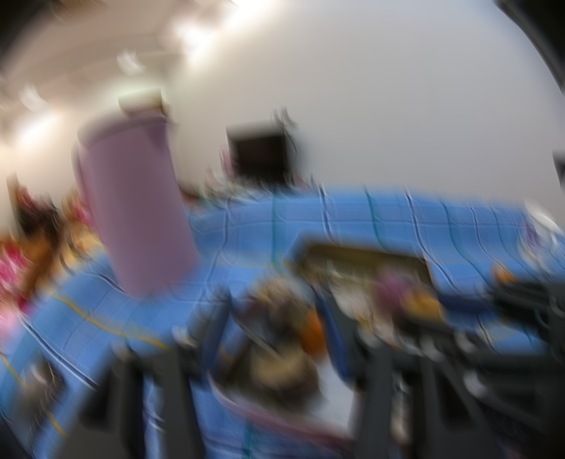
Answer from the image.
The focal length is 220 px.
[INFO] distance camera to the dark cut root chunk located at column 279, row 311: 9.8 centimetres.
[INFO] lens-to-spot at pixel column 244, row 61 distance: 162.4 centimetres.
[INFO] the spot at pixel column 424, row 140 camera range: 94.9 centimetres.
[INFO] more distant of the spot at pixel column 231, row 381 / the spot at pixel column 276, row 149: The spot at pixel column 276, row 149.
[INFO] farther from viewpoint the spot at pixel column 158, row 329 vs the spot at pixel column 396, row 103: The spot at pixel column 396, row 103.
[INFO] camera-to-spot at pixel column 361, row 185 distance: 140.0 centimetres.
